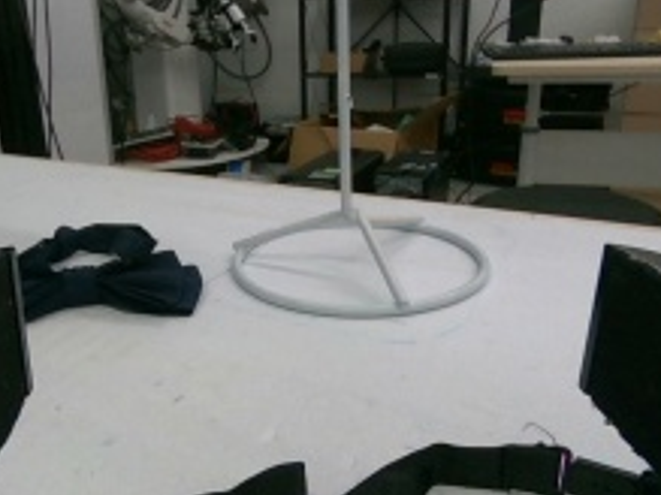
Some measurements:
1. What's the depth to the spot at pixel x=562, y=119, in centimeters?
234.1
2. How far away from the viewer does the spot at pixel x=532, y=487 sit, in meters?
0.194
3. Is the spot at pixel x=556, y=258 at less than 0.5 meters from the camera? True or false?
True.
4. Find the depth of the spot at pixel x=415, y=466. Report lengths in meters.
0.192
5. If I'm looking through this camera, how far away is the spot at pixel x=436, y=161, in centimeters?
193.7
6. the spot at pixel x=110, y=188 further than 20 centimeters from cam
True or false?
True.
